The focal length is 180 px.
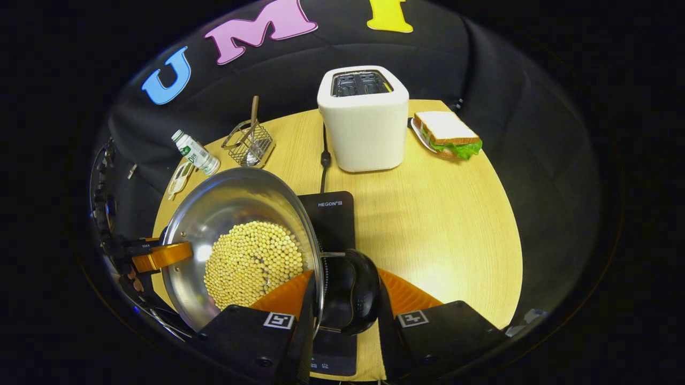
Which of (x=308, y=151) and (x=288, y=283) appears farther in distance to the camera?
(x=308, y=151)

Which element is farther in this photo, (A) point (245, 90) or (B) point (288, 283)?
(A) point (245, 90)

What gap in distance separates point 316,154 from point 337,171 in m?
0.081

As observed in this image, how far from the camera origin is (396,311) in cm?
6.9

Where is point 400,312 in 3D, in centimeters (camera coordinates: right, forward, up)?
(3.0, 6.8, -6.9)

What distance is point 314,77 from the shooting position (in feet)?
1.545

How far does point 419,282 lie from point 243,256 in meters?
0.247

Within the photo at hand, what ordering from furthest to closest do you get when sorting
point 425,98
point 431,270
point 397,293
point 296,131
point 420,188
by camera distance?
1. point 425,98
2. point 296,131
3. point 420,188
4. point 431,270
5. point 397,293

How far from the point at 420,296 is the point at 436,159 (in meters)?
0.290

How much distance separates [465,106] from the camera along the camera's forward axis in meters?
0.549

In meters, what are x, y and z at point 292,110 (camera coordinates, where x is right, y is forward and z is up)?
(-0.202, 0.595, 0.393)

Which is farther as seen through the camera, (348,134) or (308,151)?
(308,151)

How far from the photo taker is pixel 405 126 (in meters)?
0.213

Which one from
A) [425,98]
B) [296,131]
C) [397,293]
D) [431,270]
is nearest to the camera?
[397,293]

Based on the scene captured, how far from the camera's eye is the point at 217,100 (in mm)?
443

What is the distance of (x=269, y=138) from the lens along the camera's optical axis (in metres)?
0.389

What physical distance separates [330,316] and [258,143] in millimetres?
408

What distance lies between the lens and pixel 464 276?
0.590ft

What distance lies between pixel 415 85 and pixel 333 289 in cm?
78.3

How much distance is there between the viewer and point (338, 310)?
0.148m

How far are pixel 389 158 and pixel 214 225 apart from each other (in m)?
0.309

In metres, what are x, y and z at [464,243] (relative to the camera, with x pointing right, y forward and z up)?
(0.184, 0.205, -0.081)

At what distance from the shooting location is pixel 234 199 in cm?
20.6
